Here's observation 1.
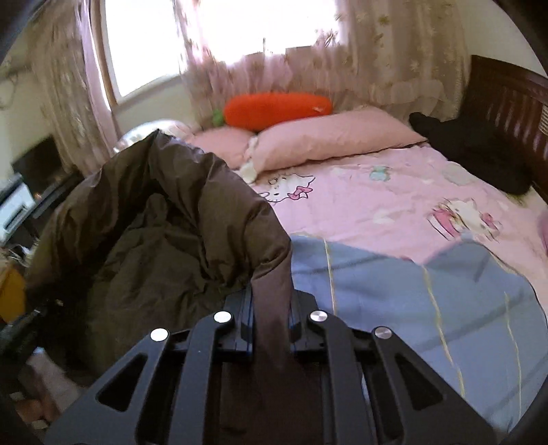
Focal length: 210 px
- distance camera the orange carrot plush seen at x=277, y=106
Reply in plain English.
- About 81.6 centimeters from the camera.
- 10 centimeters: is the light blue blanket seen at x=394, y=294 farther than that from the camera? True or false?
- true
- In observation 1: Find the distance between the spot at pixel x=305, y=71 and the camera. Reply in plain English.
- About 79.9 centimeters.
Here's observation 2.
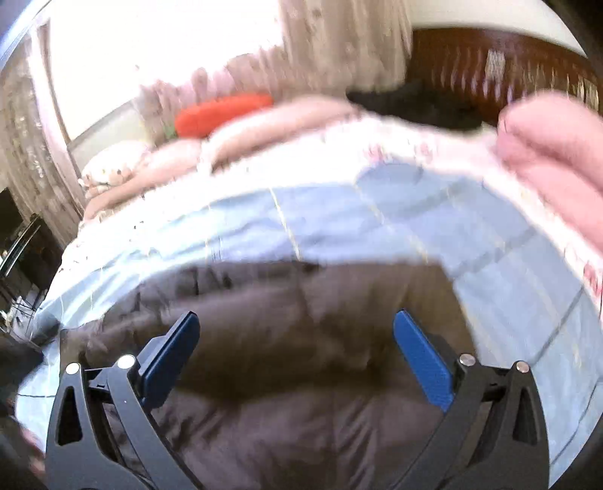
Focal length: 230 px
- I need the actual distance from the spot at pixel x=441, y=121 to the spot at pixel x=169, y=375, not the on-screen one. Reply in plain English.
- About 95.4 centimeters apart.
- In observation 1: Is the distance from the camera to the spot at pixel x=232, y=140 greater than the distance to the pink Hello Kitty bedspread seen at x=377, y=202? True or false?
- true
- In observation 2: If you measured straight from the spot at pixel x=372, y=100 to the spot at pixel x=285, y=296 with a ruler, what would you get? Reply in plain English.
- Around 95.3 centimeters.
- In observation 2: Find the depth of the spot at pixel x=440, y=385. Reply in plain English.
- 6.0 centimeters or so.
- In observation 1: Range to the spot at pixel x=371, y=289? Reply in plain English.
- Around 30.4 centimeters.
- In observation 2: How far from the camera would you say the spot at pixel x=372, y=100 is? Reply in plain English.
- 80.2 centimeters or so.
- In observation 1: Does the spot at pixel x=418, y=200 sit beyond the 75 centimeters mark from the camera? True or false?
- false
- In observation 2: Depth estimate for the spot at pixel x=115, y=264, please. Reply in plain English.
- About 43.3 centimeters.
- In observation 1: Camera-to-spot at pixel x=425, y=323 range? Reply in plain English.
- 23.1 centimeters, roughly.
